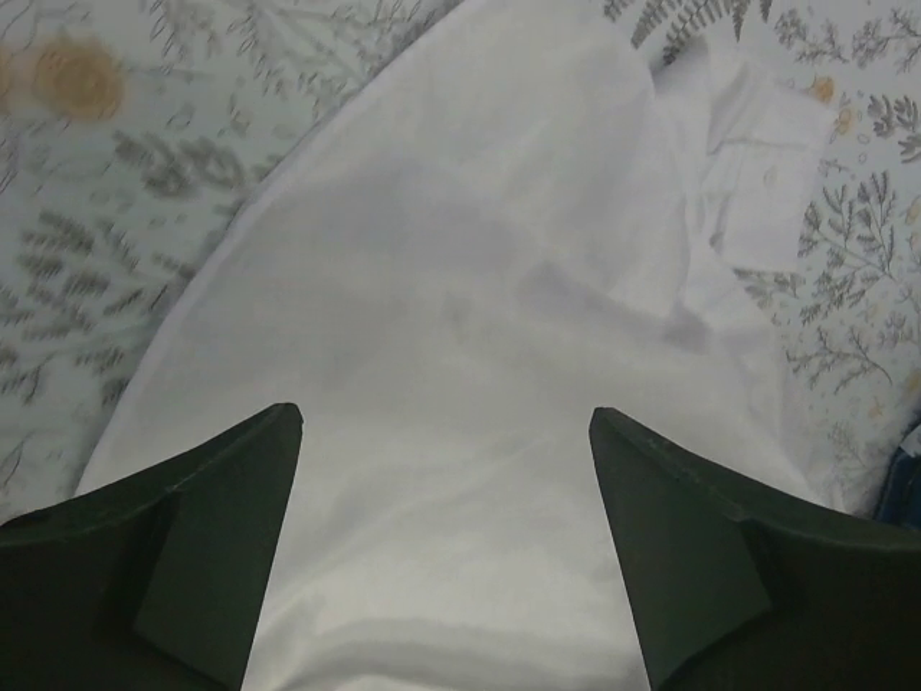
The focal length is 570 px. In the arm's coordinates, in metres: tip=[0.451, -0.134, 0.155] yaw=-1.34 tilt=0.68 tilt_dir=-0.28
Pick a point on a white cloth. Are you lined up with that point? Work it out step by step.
White cloth: at (481, 265)
Going straight down, the gripper lands at: (345, 313)
Error right in the picture ≈ 0.068 m
Error up in the picture ≈ 0.020 m
Picture right, in the arm's axes = (cos(yaw), sin(yaw)) = (cos(-1.34), sin(-1.34)) = (0.229, -0.973)
Picture up, in the arm's axes = (-sin(yaw), cos(yaw)) = (0.973, 0.229)
Move = error right × picture right + error up × picture up = 0.068 × (0.229, -0.973) + 0.020 × (0.973, 0.229) = (0.035, -0.062) m
New position = tip + move = (0.451, -0.134) + (0.035, -0.062) = (0.486, -0.196) m
Length of the move = √(0.035² + (-0.062)²) = 0.071 m
Lined up (within 0.02 m)? 0.071 ≥ 0.02, so no
